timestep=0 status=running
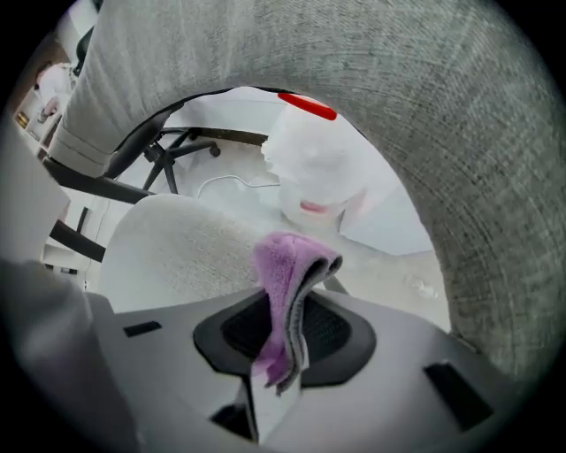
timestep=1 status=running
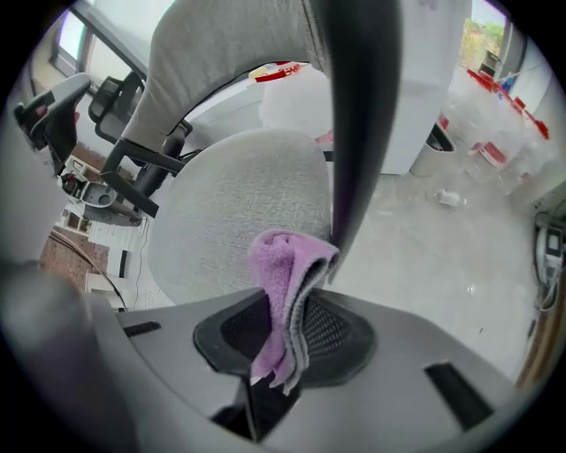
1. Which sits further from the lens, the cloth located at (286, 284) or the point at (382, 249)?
The point at (382, 249) is more distant.
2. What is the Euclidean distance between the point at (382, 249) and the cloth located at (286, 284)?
About 54.4 centimetres.
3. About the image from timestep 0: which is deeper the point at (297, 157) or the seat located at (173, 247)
The point at (297, 157) sits farther back.
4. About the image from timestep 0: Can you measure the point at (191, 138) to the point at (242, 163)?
About 66.7 centimetres.
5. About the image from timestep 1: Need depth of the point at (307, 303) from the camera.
I'd say 9.0 centimetres.
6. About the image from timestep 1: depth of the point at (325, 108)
33.7 centimetres from the camera.
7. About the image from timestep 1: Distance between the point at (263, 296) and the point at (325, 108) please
Somewhere around 51.0 centimetres.
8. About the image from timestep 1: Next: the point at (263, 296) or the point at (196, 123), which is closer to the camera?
the point at (263, 296)
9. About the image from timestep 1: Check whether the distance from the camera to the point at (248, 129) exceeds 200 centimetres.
No.
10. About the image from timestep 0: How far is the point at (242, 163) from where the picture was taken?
77.1 centimetres from the camera.
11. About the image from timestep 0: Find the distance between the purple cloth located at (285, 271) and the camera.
I'd estimate 9.1 centimetres.
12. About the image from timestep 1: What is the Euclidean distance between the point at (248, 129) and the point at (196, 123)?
The distance is about 45.8 centimetres.
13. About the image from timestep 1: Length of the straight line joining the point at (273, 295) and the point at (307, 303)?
2.6 centimetres
